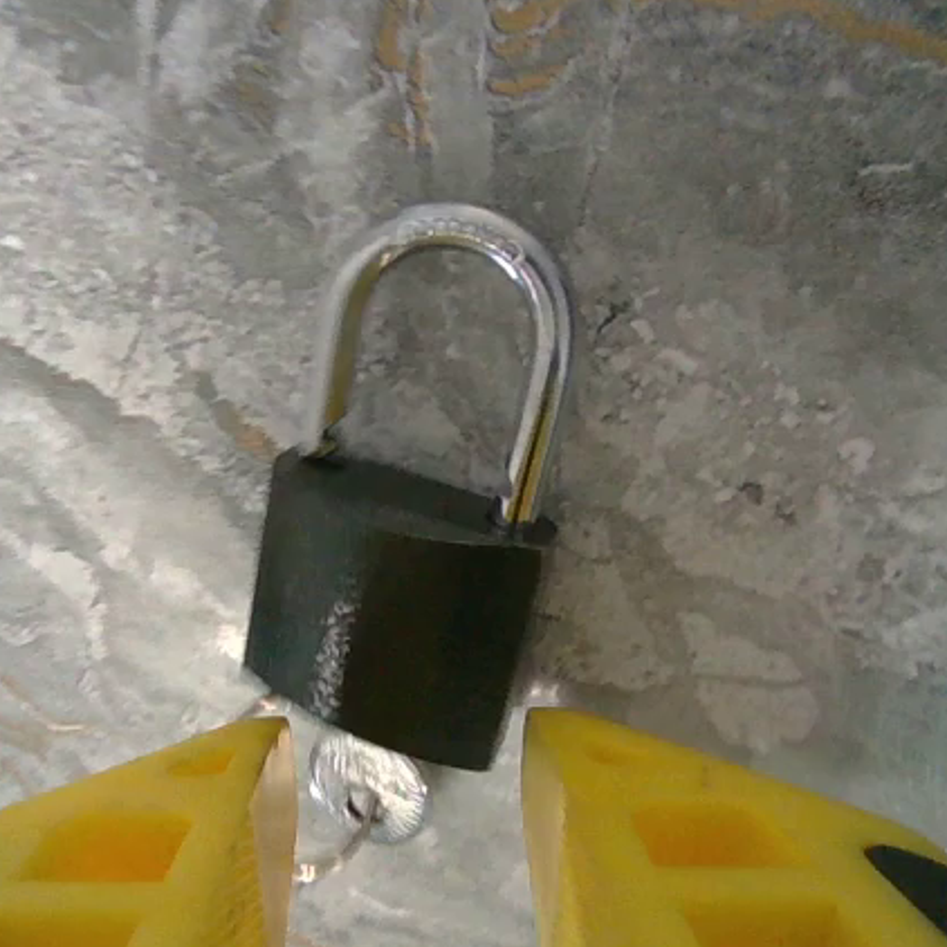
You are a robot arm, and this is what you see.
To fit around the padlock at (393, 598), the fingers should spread 28 millimetres.
